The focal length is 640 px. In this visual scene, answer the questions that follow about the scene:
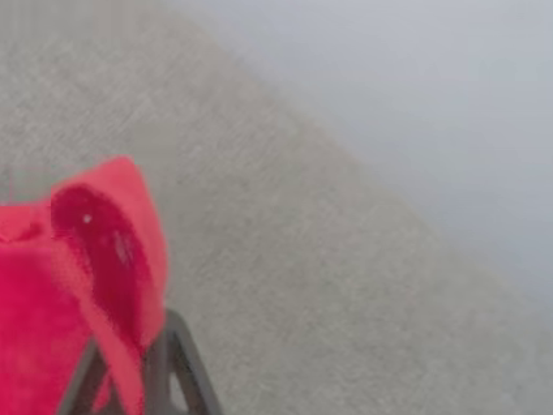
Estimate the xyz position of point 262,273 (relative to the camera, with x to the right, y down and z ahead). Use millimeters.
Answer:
(-7, 30, 302)

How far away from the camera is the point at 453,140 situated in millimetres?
461

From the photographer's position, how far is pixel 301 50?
1.501 ft

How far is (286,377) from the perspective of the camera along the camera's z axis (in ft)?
0.939

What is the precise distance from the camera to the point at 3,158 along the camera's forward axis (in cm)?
26.3

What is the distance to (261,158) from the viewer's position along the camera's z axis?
0.330 m

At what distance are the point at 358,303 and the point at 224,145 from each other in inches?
3.86

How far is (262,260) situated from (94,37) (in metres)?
0.138

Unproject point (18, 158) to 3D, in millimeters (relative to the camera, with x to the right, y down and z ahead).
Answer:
(-110, -21, 266)

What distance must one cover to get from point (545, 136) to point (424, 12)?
0.106 metres

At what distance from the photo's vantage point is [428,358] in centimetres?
32.5

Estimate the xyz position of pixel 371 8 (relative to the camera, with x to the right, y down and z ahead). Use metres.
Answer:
(0.054, -0.119, 0.409)

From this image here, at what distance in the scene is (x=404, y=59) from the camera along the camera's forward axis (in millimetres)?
427

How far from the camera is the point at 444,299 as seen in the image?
0.342 metres

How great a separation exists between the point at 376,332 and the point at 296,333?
4.2 centimetres

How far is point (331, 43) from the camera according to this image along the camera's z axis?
17.43 inches
